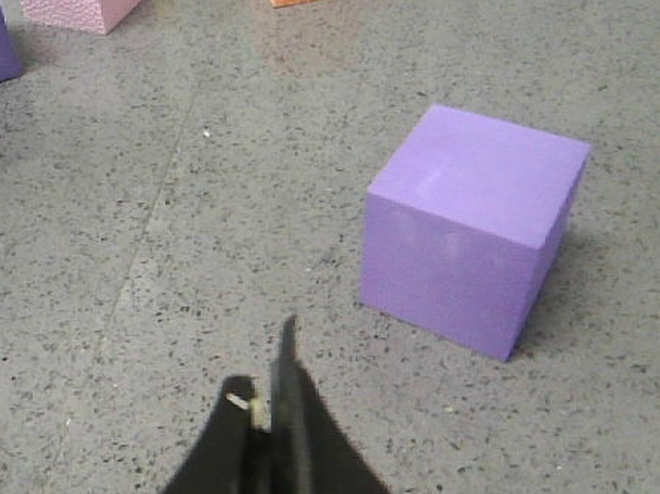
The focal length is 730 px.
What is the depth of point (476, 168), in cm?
25.5
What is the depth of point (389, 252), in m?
0.264
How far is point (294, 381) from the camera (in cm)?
10.2
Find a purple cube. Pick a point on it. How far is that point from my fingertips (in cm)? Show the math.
Where the fingertips would meet: at (273, 429), depth ≈ 11.7 cm
Purple cube: at (470, 201), depth ≈ 24.4 cm
Forward = object depth - fingertip depth = 24.4 - 11.7 = 12.7 cm
Right of the fingertips ≈ 6.8 cm
Down from the fingertips ≈ -4.1 cm
Total distance = √(forward² + right² + down²) = √(12.7² + 6.8² + (-4.1)²) = 15.0 cm
